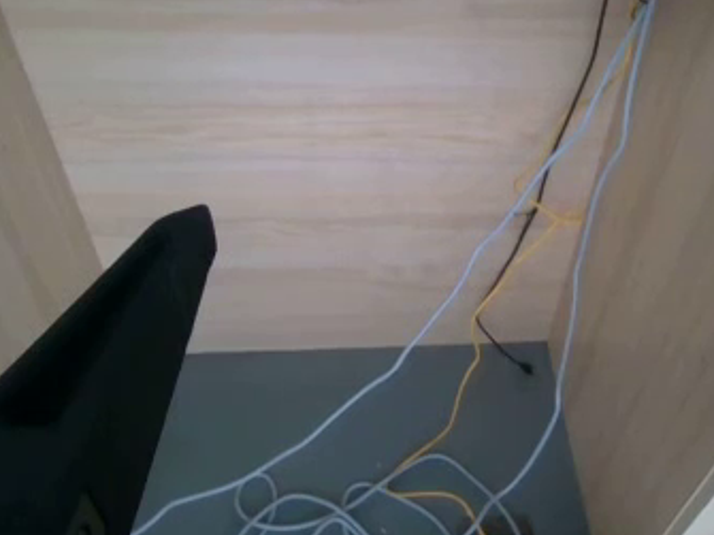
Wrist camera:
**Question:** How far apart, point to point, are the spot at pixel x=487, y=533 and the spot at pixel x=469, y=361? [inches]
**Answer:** about 11.6 in

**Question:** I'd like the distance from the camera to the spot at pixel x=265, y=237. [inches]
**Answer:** about 43.2 in

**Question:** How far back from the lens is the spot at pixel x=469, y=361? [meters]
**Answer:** about 1.253 m

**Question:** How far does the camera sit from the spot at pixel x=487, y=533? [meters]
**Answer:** about 1.075 m

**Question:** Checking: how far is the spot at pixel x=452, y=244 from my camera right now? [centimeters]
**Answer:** about 110.6 cm

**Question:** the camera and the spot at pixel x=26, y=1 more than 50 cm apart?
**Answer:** yes

